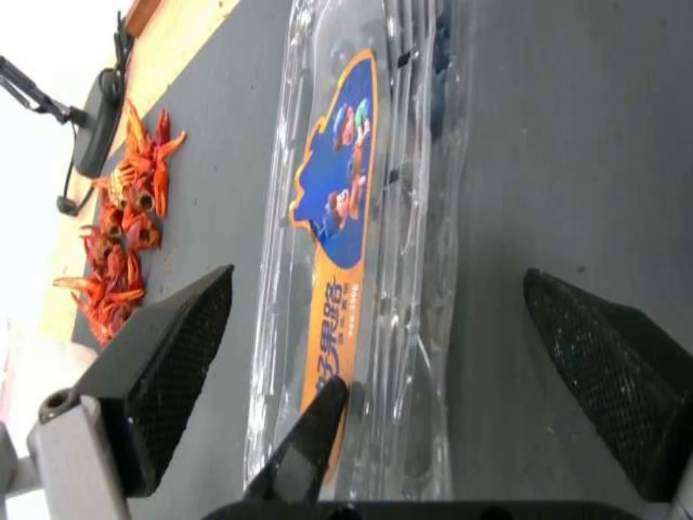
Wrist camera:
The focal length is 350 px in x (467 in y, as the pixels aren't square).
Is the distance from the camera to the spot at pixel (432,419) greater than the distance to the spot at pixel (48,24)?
no

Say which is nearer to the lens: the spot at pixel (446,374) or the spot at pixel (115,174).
the spot at pixel (446,374)

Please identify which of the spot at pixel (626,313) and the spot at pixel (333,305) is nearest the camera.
the spot at pixel (626,313)

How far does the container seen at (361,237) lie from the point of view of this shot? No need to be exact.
roughly 14 cm

